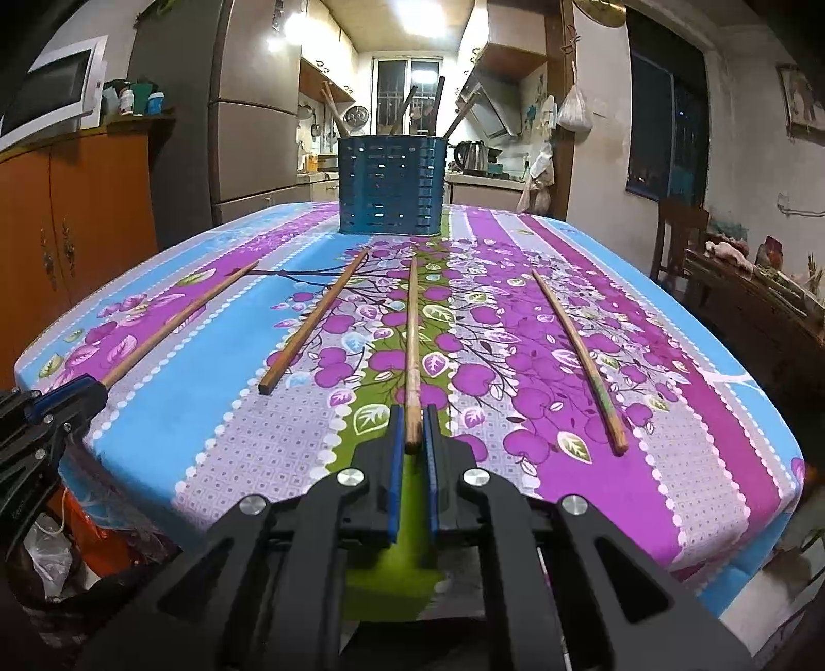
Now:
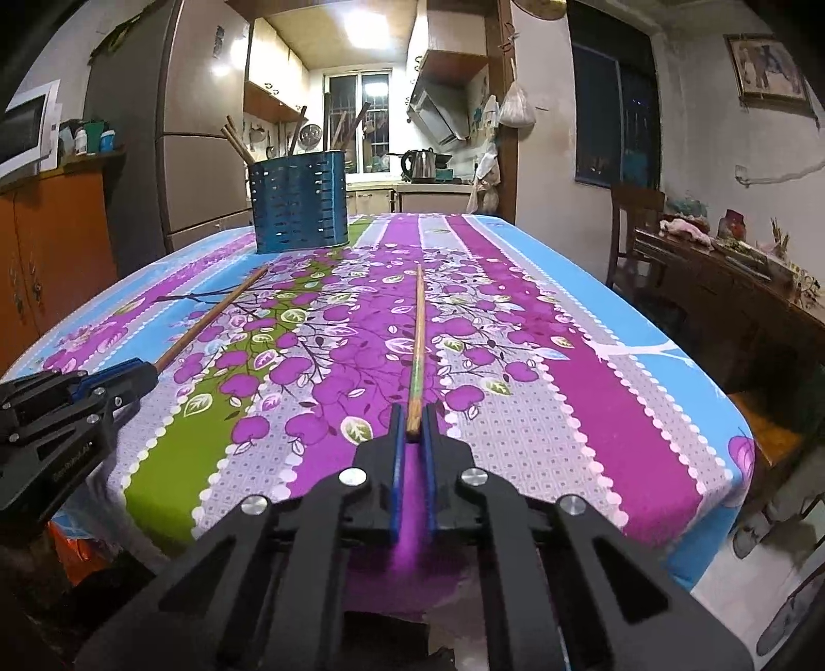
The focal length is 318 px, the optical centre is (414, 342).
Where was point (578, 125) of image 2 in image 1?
[632, 134]
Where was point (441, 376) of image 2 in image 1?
[614, 393]
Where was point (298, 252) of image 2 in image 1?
[392, 237]
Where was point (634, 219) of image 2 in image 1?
[679, 235]
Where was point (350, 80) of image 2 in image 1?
[400, 65]
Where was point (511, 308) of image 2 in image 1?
[633, 329]
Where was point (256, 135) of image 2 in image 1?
[302, 112]
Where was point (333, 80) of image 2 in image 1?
[382, 64]
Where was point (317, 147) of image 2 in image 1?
[363, 129]
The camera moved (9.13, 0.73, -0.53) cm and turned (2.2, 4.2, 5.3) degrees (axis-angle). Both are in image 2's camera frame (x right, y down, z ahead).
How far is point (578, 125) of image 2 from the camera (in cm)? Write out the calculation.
In image 1: (632, 134)
Lens distortion: too large to triangulate
Depth ≈ 127.1 cm
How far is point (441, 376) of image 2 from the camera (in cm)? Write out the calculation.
In image 1: (614, 393)
Lens distortion: too large to triangulate
Depth ≈ 16.5 cm
